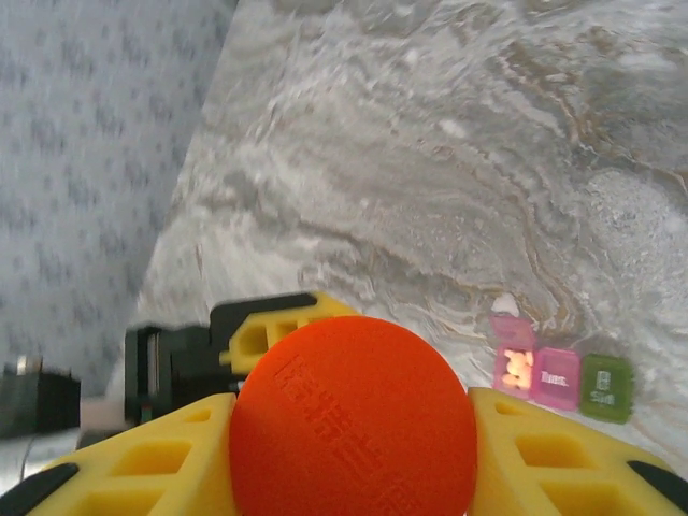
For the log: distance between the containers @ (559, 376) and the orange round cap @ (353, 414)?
260 mm
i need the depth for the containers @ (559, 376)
288 mm
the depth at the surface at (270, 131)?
561 mm
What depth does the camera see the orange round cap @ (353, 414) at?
79 mm
